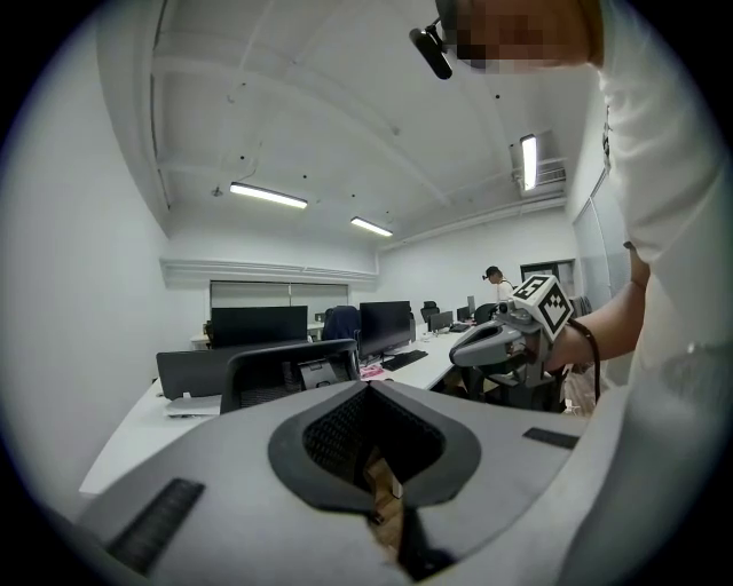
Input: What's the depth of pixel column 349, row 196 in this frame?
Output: Estimated at 350.0 cm.
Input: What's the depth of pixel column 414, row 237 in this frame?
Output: Estimated at 452.2 cm.
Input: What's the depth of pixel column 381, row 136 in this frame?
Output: Estimated at 198.5 cm.
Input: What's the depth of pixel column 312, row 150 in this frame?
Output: Estimated at 216.8 cm.
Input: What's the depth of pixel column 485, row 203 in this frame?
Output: Estimated at 335.8 cm.
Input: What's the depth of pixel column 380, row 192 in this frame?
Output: Estimated at 344.3 cm.
